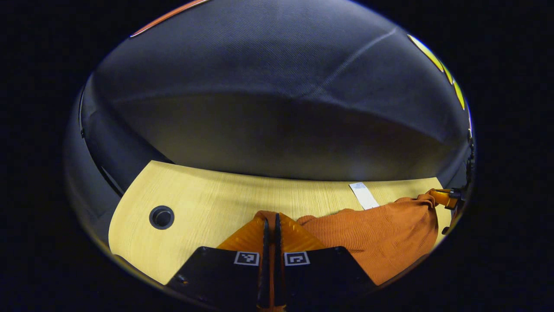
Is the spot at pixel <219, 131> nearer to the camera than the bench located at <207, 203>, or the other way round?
The spot at pixel <219, 131>.
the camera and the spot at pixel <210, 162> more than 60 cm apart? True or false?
False.
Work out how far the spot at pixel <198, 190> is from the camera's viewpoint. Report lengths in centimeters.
24.7 cm.
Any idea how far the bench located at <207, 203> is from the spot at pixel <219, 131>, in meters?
0.158 m.
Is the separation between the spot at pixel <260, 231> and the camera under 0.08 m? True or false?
False.
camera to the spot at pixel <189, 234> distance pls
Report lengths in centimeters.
17.2 cm.
